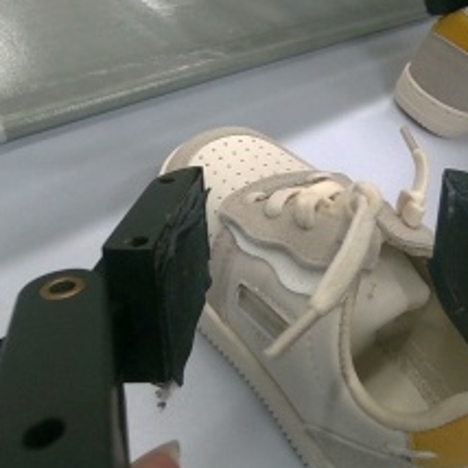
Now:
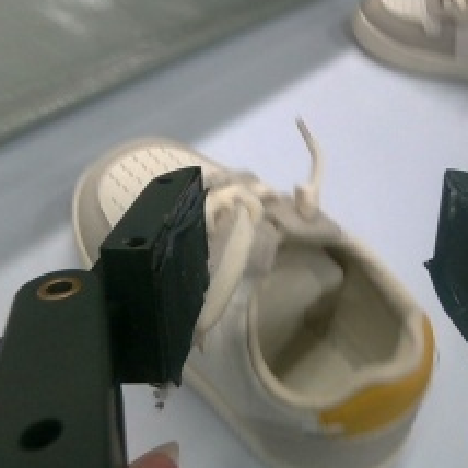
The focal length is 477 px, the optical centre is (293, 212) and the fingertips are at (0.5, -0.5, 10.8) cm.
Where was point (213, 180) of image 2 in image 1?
[306, 176]
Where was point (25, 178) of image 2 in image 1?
[112, 149]
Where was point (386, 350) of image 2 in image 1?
out of view
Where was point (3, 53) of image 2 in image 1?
[102, 31]
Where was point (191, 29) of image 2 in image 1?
[281, 33]
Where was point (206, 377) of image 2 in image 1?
[277, 379]
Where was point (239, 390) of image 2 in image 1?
[318, 397]
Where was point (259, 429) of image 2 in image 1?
[329, 443]
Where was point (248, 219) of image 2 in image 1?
[368, 214]
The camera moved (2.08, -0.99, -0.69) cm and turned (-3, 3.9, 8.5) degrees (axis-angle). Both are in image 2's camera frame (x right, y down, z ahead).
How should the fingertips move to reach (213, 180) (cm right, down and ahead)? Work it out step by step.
Match in image 1: (306, 176)
Lens distortion: small
Corrected for the turn = (306, 176) rotated by (3, -3.9, -8.5) degrees = (266, 152)
Shift in x = 266 - 213 = 53 px
Pixels from centre = 266 - 293 = -27 px
Depth = (focal length · move right - pixels from centre · move ahead) / shift = (477 · 2.08 - (-27) · (-0.69)) / 53 = (992.16 - 18.63) / 53 = 973.53 / 53 = 18.4 cm
Right of the camera = (x - centre x) · depth / focal length = (213 - 293) · 18.4 / 477 = -3.1 cm
Down from the camera = (y - centre y) · depth / focal length = (180 - 212) · 18.4 / 477 = -1.2 cm
Offset = (right, down, depth) - fingertips = (-3.1, -1.2, 18.4) - (0.5, -0.5, 10.8) = (-3.6, -0.7, 7.6) cm
If I closed now, would that point be between the fingertips? no
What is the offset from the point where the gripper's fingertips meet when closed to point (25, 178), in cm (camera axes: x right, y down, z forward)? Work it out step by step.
Match in image 1: (112, 149)
Lens distortion: small
Corrected for the turn = (112, 149) rotated by (3, -3.9, -8.5) degrees = (63, 152)
Shift in x = 63 - 25 = 38 px
Pixels from centre = 63 - 293 = -230 px
Depth = (focal length · move right - pixels from centre · move ahead) / shift = (477 · 2.08 - (-230) · (-0.69)) / 38 = (992.16 - 158.7) / 38 = 833.46 / 38 = 21.9 cm
Right of the camera = (x - centre x) · depth / focal length = (25 - 293) · 21.9 / 477 = -12.3 cm
Down from the camera = (y - centre y) · depth / focal length = (178 - 212) · 21.9 / 477 = -1.6 cm
Offset = (right, down, depth) - fingertips = (-12.3, -1.6, 21.9) - (0.5, -0.5, 10.8) = (-12.8, -1.1, 11.1) cm
If I closed now, would that point be between the fingertips? no
